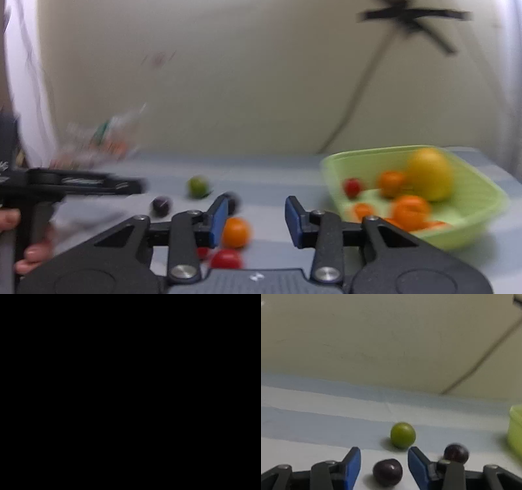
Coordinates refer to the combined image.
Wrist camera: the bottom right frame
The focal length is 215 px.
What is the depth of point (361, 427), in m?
0.258
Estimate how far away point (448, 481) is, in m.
0.086
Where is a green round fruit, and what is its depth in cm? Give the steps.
Pixel: (402, 435)
Endpoints: (401, 450), (404, 422)
Size in the image = √((404 - 401)² + (450 - 422)²) = 28 px
Actual size ≈ 3.2 cm
Depth = focal length · actual size / size in the image = 215 · 3.2 / 28 = 24.6 cm
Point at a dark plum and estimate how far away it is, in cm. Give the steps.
Pixel: (387, 472)
Endpoints: (372, 476), (402, 471)
Size in the image = √((402 - 372)² + (476 - 471)²) = 30 px
Actual size ≈ 2.7 cm
Depth = focal length · actual size / size in the image = 215 · 2.7 / 30 = 19.4 cm
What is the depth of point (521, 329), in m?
0.408
